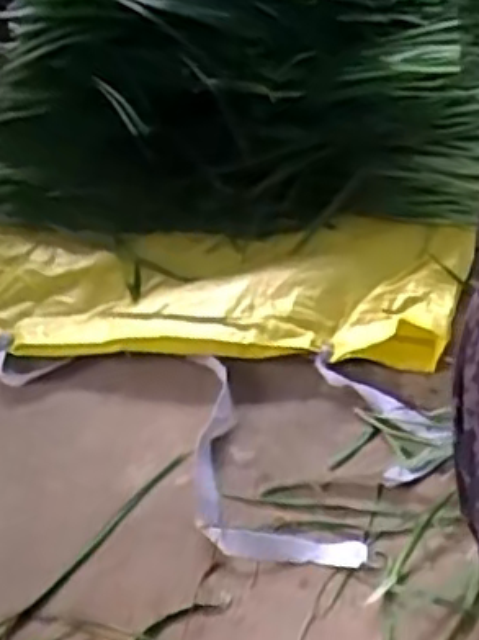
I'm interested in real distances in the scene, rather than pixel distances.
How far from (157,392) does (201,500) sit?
4.98 inches

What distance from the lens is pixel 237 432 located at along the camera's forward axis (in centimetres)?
79.0

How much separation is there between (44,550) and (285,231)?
403mm

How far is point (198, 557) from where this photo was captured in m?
0.720

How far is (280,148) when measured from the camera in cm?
93.4

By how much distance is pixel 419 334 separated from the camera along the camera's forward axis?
32.07 inches

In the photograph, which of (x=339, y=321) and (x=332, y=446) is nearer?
(x=332, y=446)

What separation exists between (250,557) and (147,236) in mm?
379

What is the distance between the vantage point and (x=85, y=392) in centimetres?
84.1

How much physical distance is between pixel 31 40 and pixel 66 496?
1.631ft

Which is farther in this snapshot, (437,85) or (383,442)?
(437,85)

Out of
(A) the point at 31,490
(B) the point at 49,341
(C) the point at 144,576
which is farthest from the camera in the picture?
(B) the point at 49,341

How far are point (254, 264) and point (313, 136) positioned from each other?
0.143 meters

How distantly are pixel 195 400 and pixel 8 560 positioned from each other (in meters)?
0.203

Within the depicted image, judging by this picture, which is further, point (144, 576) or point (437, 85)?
point (437, 85)

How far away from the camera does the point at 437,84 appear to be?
925mm

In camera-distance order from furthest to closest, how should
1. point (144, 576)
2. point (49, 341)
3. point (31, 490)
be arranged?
point (49, 341) → point (31, 490) → point (144, 576)

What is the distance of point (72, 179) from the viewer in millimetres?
971

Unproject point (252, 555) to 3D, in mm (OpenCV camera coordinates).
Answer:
(10, 184, 709)

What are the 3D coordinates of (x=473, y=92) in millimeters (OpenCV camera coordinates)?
(242, -235, 941)

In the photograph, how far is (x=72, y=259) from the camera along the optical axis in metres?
0.948

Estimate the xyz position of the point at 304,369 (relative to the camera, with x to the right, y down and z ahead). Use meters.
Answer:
(0.060, 0.045, 0.831)

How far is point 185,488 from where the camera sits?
2.485 feet
